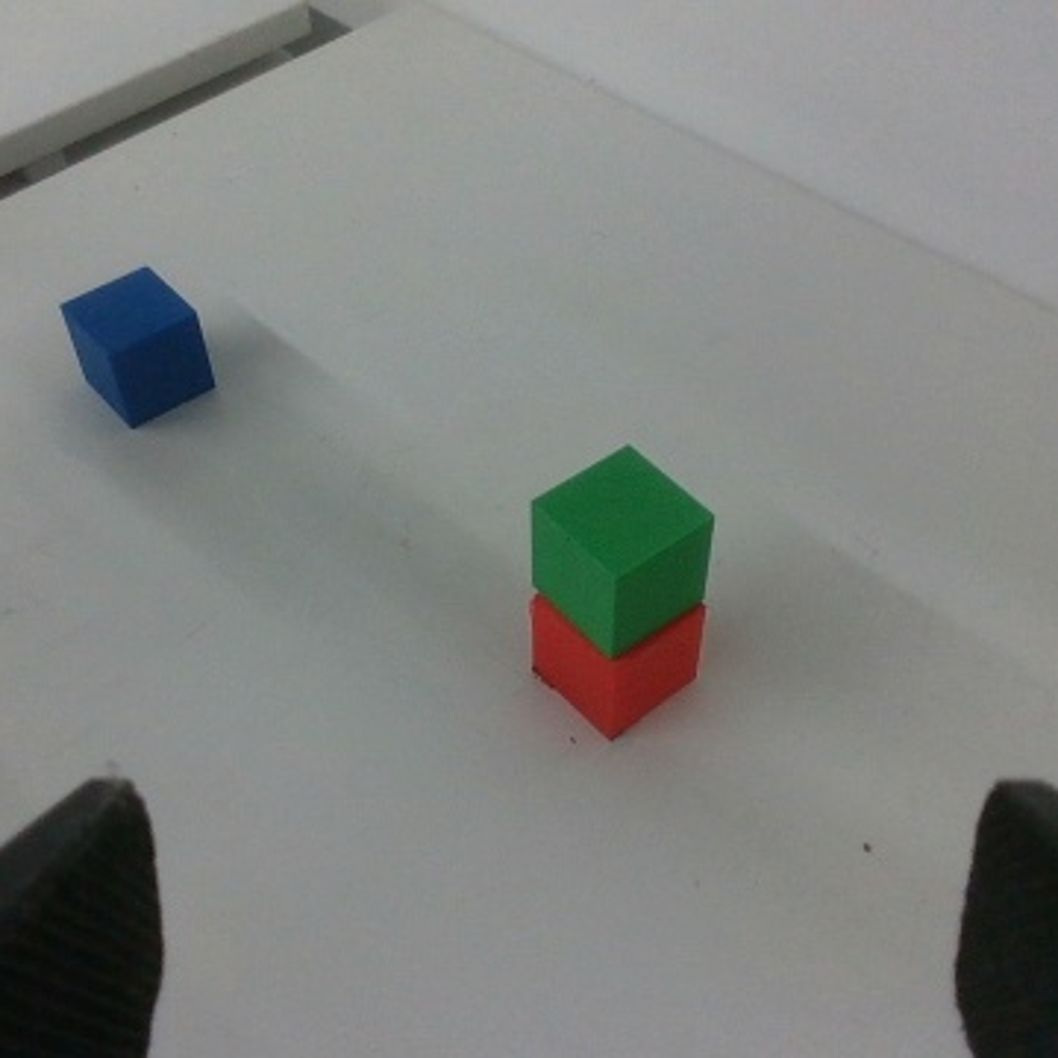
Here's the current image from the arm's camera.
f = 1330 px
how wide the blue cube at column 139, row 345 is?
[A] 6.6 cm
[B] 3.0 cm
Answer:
A
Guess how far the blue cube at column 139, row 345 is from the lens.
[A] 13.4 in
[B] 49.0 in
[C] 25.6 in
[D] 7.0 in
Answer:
C
